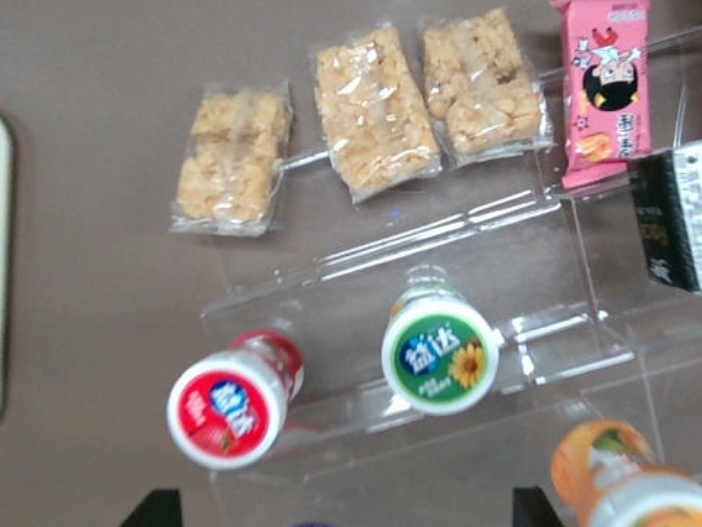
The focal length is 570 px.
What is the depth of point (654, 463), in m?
0.24
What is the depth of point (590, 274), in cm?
42.4
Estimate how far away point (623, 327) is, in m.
0.43
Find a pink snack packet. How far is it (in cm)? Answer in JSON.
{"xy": [607, 119], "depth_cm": 34.7}
